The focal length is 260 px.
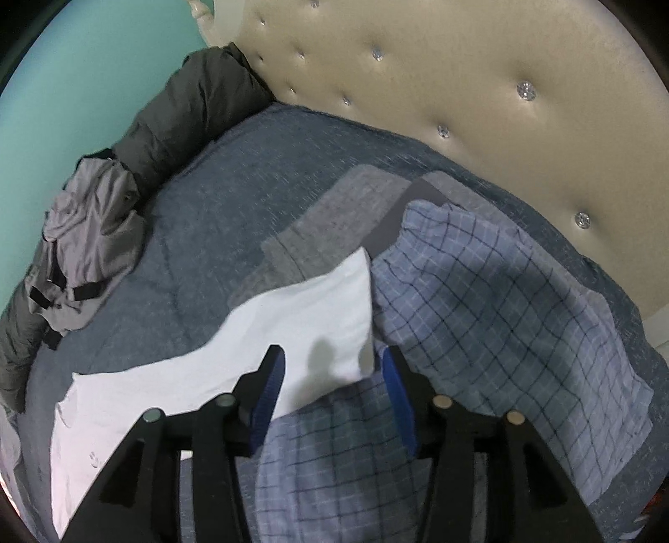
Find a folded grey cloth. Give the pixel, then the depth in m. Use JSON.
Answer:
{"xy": [334, 225], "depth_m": 0.207}

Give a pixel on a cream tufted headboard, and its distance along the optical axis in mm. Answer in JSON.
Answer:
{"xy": [460, 84], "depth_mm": 179}

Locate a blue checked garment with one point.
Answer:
[501, 301]

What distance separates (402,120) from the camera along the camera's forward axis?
29.9 cm

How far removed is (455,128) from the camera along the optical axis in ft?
0.773

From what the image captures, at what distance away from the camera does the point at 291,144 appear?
16.47 inches

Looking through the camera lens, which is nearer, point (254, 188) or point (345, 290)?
point (345, 290)

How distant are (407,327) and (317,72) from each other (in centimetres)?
45.5

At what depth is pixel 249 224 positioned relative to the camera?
0.358 meters

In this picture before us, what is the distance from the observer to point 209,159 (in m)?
0.510

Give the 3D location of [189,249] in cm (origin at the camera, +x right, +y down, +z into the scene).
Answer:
(-24.7, -6.3, 38.7)

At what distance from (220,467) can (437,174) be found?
224 mm

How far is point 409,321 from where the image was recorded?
14.2 cm

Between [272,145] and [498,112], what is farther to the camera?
[272,145]

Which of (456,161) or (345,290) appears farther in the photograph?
(456,161)

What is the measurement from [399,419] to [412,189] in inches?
6.31

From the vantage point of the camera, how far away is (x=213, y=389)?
0.724 feet

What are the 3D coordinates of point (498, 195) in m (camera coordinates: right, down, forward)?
(0.196, -0.107, 0.243)

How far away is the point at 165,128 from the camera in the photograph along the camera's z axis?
0.431 meters

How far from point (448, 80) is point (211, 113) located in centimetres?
54.1
